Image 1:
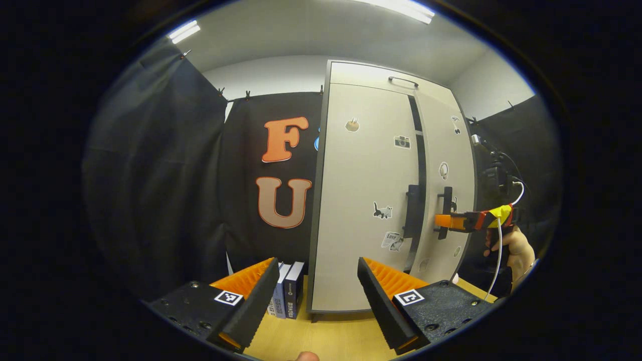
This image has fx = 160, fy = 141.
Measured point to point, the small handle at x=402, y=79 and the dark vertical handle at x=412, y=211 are 520 millimeters apart.
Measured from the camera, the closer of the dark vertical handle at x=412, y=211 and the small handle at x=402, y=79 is the dark vertical handle.
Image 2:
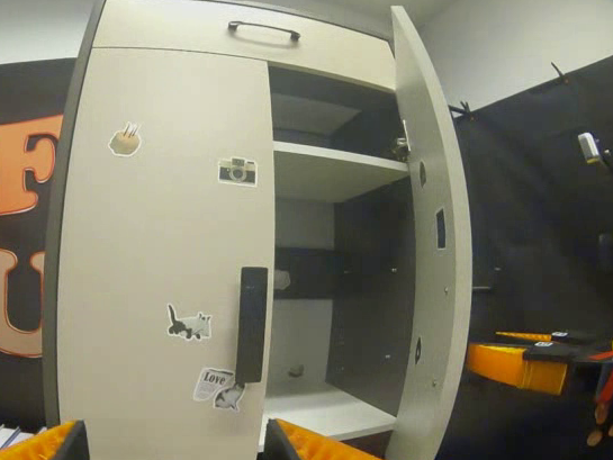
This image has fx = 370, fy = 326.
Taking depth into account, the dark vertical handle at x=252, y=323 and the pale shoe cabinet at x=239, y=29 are 504 millimeters apart.
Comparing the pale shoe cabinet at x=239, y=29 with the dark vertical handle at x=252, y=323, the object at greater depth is the pale shoe cabinet.
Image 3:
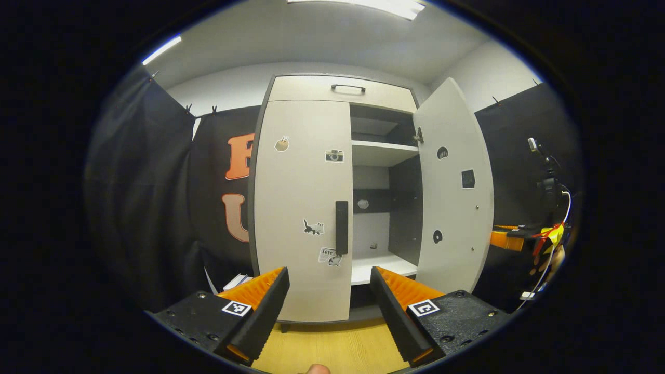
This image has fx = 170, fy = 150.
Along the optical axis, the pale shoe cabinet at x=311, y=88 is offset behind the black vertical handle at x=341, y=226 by 75 millimeters.
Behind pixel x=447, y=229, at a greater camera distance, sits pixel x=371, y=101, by 117 millimeters.
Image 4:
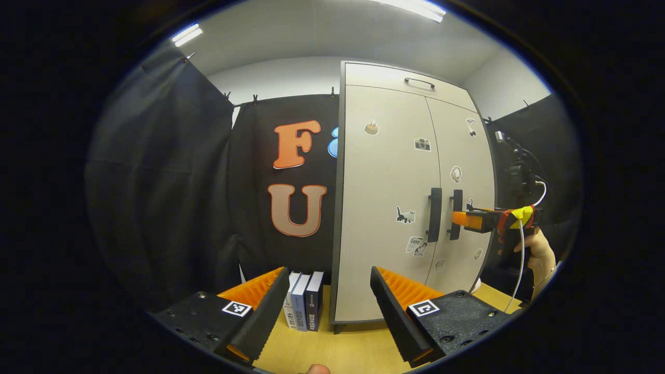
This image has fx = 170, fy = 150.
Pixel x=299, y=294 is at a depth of 395 millimeters.
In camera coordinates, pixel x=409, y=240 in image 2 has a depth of 595 millimeters.
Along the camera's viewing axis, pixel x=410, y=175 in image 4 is 381 millimeters out.
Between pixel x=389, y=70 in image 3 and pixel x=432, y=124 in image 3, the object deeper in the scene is pixel x=389, y=70 in image 3.
